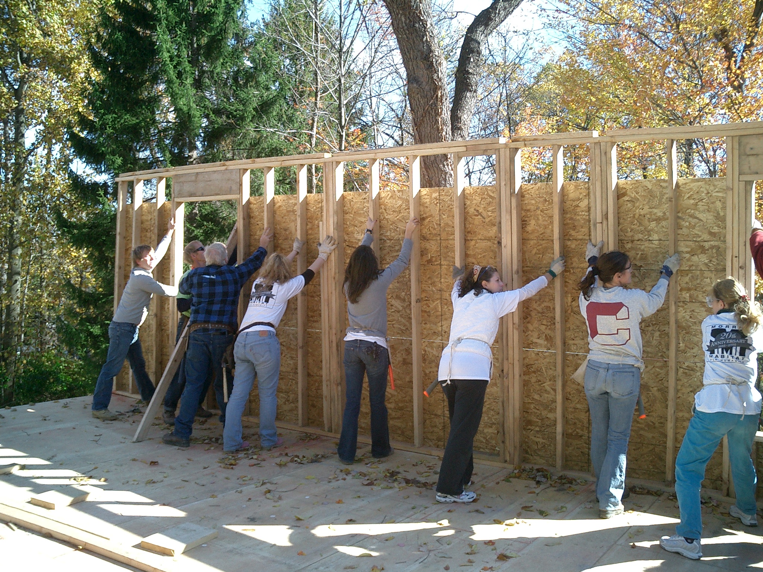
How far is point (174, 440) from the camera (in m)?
6.265
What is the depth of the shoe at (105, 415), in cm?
736.0
